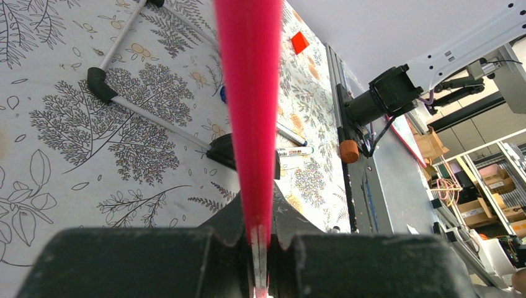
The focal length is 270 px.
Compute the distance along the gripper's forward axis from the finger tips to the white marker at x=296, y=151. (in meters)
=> 0.137 m
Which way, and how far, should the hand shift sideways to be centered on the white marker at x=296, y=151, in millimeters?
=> 43 mm to the right
